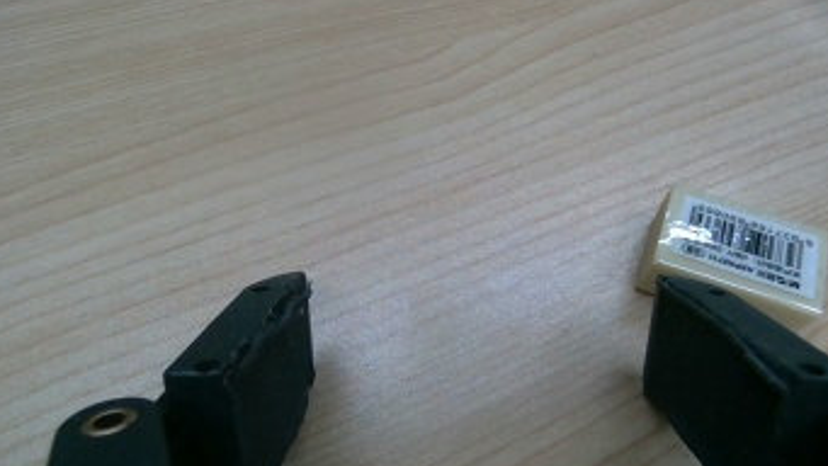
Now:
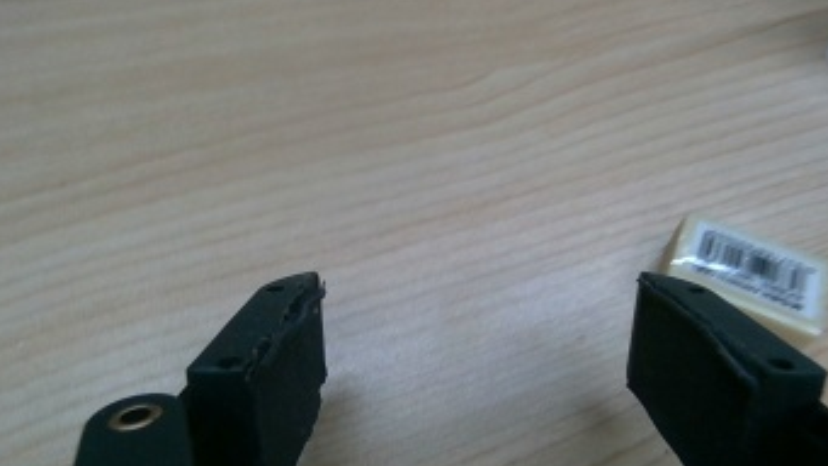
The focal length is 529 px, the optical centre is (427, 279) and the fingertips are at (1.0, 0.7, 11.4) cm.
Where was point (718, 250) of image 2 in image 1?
[708, 226]
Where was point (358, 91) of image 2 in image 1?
[310, 72]
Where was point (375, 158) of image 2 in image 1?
[332, 147]
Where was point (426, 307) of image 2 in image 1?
[395, 308]
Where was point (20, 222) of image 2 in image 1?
out of view
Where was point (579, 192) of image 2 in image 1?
[555, 170]
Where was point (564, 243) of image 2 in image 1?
[542, 228]
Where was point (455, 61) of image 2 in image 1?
[415, 32]
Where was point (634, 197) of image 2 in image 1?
[615, 171]
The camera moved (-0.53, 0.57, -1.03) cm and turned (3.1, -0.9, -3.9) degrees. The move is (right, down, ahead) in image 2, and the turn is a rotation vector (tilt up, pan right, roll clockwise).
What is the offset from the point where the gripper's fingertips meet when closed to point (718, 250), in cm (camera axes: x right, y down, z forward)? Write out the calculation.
Same point in image 1: (708, 226)
Lens distortion: small
Without the rotation = (708, 226) rotated by (-3.1, 0.9, 3.9) degrees = (720, 274)
Disparity in y = 274 − 250 = 24 px
Pixels from centre = 274 − 279 = -5 px
Depth = (focal length × move down − pixels from centre × move ahead) ÷ disparity = (529 × 0.57 − (-5) × (-1.03)) ÷ 24 = (301.53 − 5.15) ÷ 24 = 296.38 ÷ 24 = 12.3 cm
Right of the camera = (x − centre x) × depth ÷ focal length = (718 − 427) × 12.3 ÷ 529 = 6.8 cm
Down from the camera = (y − centre y) × depth ÷ focal length = (250 − 279) × 12.3 ÷ 529 = -0.7 cm
From the fingertips = (right, down, depth) − fingertips = (6.8, -0.7, 12.3) − (1.0, 0.7, 11.4) = (5.8, -1.4, 0.9) cm
Would closing now pinch that exact spot? no
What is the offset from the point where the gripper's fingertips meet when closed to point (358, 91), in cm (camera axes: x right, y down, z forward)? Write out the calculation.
Same point in image 1: (310, 72)
Lens distortion: small
Without the rotation = (310, 72) rotated by (-3.1, 0.9, 3.9) degrees = (334, 98)
Disparity in x = 334 − 358 = -24 px
Pixels from centre = 334 − 427 = -93 px
Depth = (focal length × move right − pixels from centre × move ahead) ÷ disparity = (529 × (-0.53) − (-93) × (-1.03)) ÷ (-24) = (-280.37 − 95.79) ÷ (-24) = -376.16 ÷ (-24) = 15.7 cm
Right of the camera = (x − centre x) × depth ÷ focal length = (358 − 427) × 15.7 ÷ 529 = -2.0 cm
Down from the camera = (y − centre y) × depth ÷ focal length = (91 − 279) × 15.7 ÷ 529 = -5.6 cm
From the fingertips = (right, down, depth) − fingertips = (-2.0, -5.6, 15.7) − (1.0, 0.7, 11.4) = (-3.0, -6.3, 4.3) cm
Would closing now pinch that exact spot? no
